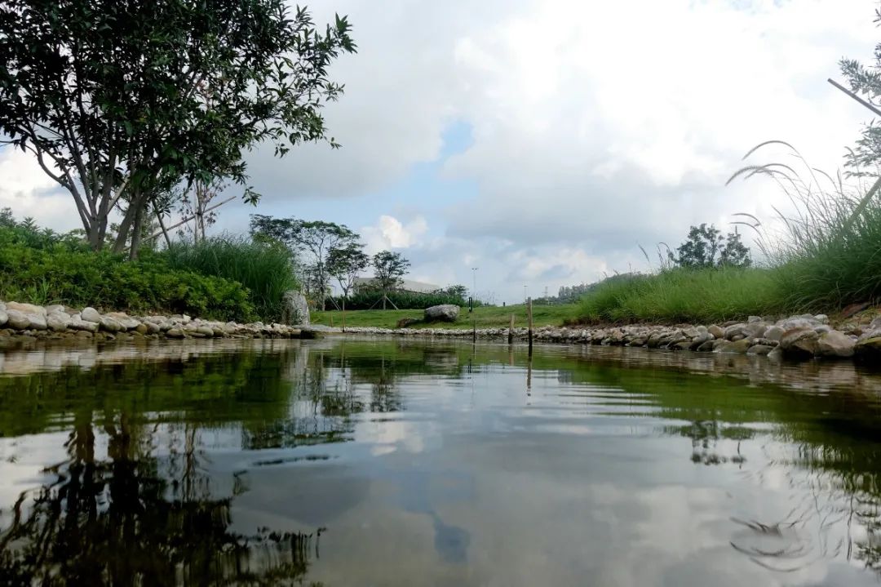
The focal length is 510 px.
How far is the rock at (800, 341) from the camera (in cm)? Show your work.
Edges: (777, 347), (816, 347)
Physical size ≈ 36.1 cm
Apparent size = 816 - 777 = 39 px
Distance from the camera = focal length · physical size / apparent size = 510 · 36.1 / 39 = 472.1 cm
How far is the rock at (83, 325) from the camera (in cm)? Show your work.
Edges: (68, 322), (98, 326)
Physical size ≈ 35.4 cm
Apparent size = √((98 - 68)² + (326 - 322)²) = 30 px
Distance from the camera = focal length · physical size / apparent size = 510 · 35.4 / 30 = 601.8 cm
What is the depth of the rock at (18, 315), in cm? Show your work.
Edges: (18, 303), (18, 329)
Physical size ≈ 27.0 cm
Apparent size = 329 - 303 = 26 px
Distance from the camera = focal length · physical size / apparent size = 510 · 27.0 / 26 = 529.6 cm
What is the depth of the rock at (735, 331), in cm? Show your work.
Edges: (723, 334), (745, 329)
Physical size ≈ 28.5 cm
Apparent size = √((745 - 723)² + (334 - 329)²) = 23 px
Distance from the camera = focal length · physical size / apparent size = 510 · 28.5 / 23 = 632.0 cm
